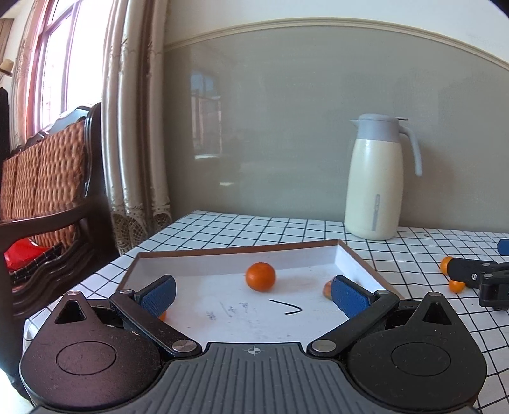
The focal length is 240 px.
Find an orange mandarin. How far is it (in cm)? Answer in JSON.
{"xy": [260, 276], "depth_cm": 31.6}
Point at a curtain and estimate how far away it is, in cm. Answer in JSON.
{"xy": [134, 127], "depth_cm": 58.3}
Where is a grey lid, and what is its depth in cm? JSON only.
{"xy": [377, 127], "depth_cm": 42.1}
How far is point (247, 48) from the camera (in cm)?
55.2
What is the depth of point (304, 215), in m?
0.65
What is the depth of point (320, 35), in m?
0.48
